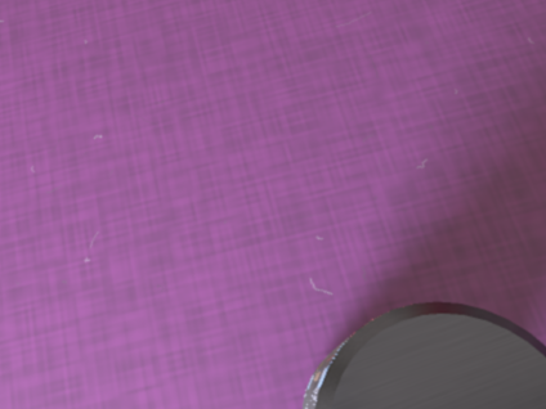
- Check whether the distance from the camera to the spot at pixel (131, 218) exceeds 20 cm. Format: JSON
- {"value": true}
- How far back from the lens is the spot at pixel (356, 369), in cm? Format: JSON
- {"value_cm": 14.7}
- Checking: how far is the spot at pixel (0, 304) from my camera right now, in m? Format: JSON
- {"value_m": 0.265}
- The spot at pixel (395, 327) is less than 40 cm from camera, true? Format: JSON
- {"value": true}
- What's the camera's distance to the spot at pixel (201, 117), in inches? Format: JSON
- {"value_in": 11.8}
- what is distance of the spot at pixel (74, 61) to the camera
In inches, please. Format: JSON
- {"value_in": 12.4}
